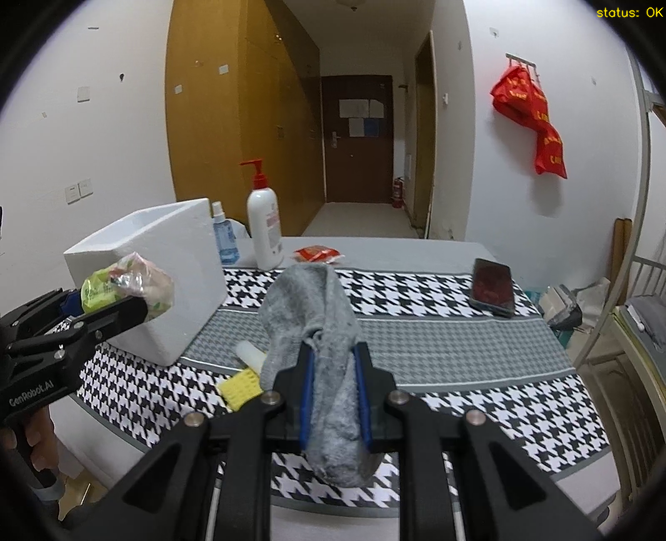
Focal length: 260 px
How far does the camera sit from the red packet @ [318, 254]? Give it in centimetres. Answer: around 44.8 centimeters
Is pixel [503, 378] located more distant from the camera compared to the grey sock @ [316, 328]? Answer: yes
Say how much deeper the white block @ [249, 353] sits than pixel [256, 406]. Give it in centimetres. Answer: around 18.6 centimeters
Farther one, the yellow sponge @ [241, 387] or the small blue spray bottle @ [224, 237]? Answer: the small blue spray bottle
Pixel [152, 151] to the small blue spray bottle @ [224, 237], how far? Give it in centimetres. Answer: around 136.4 centimeters
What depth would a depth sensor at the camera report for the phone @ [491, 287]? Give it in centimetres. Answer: around 35.8 centimeters
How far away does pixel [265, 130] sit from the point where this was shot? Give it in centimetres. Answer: around 155.0 centimeters
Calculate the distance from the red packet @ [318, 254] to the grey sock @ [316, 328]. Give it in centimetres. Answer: around 34.0 centimeters
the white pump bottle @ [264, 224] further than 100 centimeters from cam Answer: no
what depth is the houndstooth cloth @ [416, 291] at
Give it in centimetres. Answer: around 38.3 centimeters
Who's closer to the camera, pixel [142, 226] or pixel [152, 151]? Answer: pixel [142, 226]
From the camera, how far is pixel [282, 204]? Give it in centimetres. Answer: around 206.3 centimeters
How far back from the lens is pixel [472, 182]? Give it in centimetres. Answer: around 109.4 centimeters
